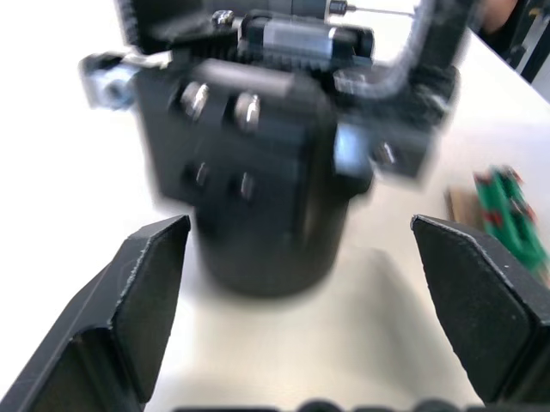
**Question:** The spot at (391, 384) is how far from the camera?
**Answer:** Estimated at 86 mm.

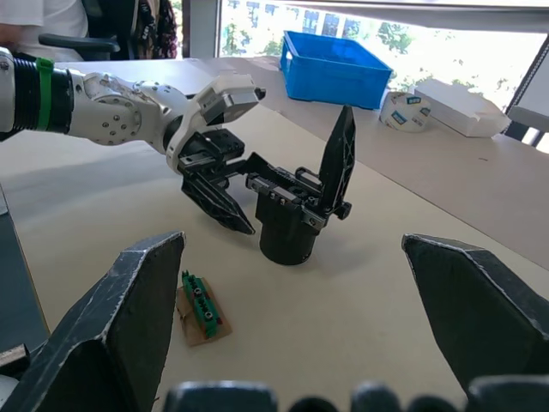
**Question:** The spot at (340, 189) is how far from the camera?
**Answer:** Estimated at 242 mm.

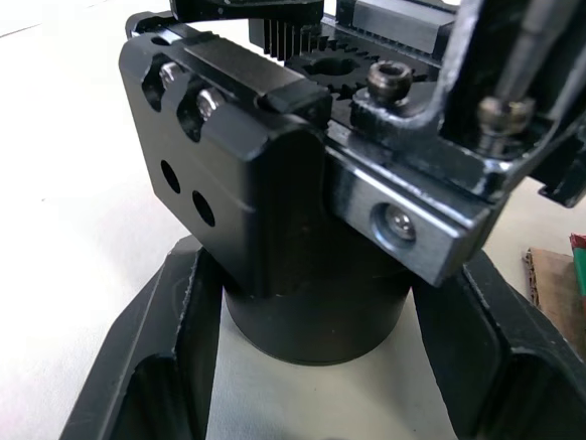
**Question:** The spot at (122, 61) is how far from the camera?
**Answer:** Estimated at 66 mm.

